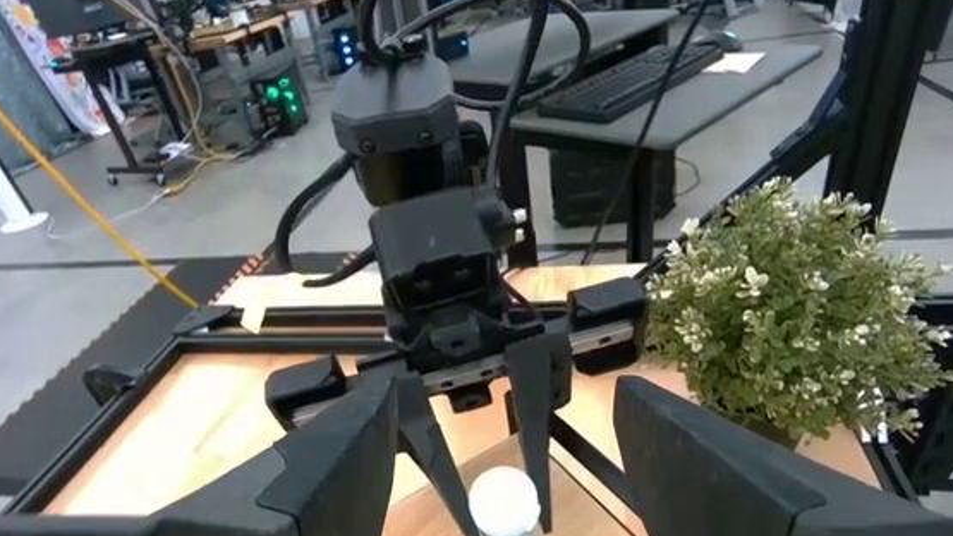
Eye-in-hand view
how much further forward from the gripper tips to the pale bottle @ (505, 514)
Approx. 3.1 in.

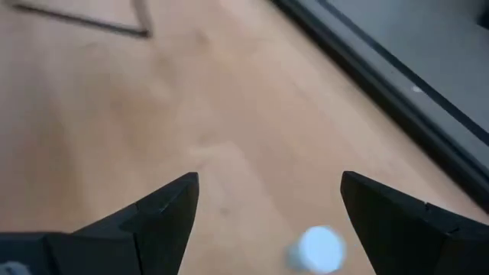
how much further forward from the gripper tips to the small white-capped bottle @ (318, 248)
Approx. 0.5 in.

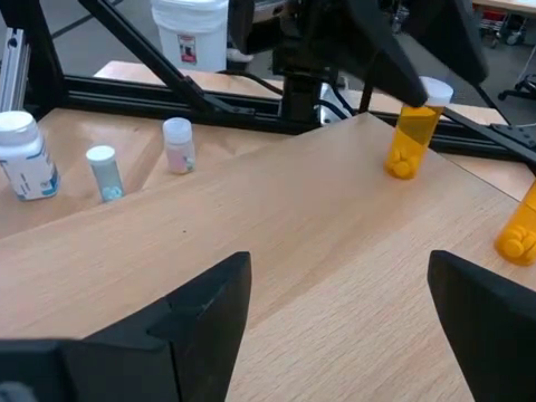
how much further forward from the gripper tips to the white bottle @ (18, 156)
Approx. 9.7 in.

